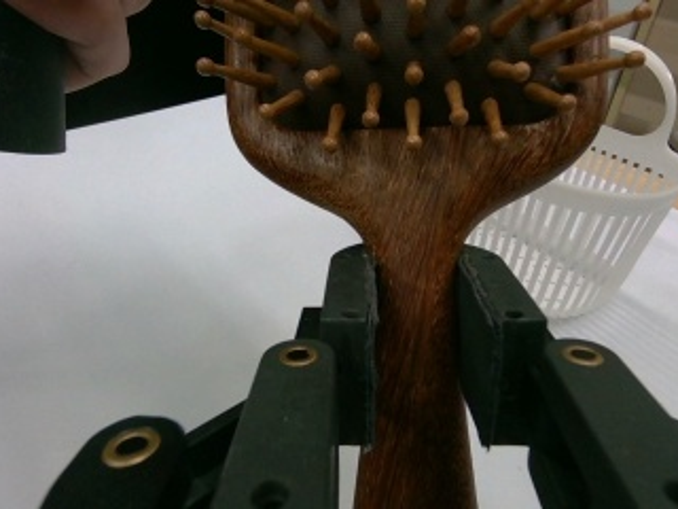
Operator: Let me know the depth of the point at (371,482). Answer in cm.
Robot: 8.3 centimeters
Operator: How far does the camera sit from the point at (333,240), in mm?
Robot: 336 millimeters
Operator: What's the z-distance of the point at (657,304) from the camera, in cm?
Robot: 28.4 centimeters
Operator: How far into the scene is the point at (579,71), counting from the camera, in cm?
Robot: 7.4 centimeters
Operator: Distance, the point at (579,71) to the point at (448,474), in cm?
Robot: 7.4 centimeters
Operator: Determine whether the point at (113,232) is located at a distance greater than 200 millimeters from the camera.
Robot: yes
